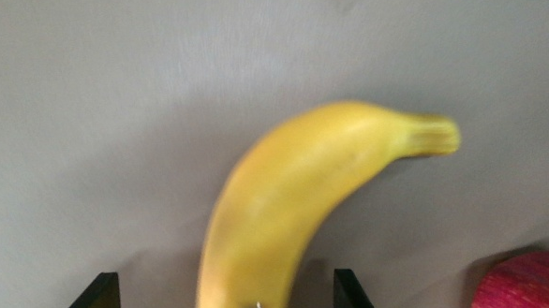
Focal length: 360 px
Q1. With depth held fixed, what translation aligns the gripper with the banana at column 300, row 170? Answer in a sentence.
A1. To center the banana on the tool axis, the gripper moves 2.8 centimetres right and 5.5 centimetres up.

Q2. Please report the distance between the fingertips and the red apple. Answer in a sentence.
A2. Measured from the fingertips, the red apple is 11.5 centimetres away.

